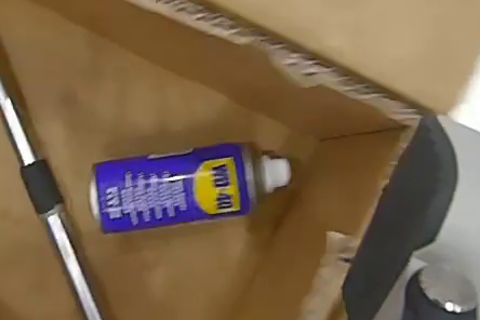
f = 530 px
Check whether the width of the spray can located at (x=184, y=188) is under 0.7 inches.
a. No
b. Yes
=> a
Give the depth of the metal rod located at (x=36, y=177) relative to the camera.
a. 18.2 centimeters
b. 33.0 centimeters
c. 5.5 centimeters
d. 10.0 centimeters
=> b
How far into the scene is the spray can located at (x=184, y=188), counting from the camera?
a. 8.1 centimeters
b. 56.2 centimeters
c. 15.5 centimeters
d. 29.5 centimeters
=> d
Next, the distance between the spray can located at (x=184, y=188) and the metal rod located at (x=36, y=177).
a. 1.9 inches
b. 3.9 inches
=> b
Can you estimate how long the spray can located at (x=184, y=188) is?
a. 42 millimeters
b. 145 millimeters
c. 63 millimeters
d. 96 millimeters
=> d
